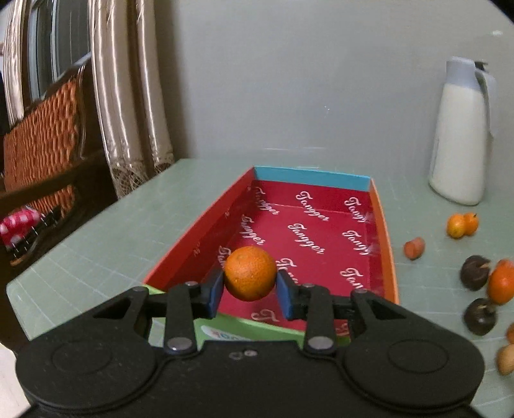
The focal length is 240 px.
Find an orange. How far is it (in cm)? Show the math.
Pixel: (250, 269)
Endpoints: (225, 273), (276, 273)
Apparent size = 276 − 225 = 51 px
Physical size ≈ 2.9 cm
Distance from the camera = focal length × physical size ÷ apparent size = 240 × 2.9 ÷ 51 = 13.6 cm
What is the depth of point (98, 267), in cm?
24.9
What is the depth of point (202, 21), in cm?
44.6
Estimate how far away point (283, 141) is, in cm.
54.2
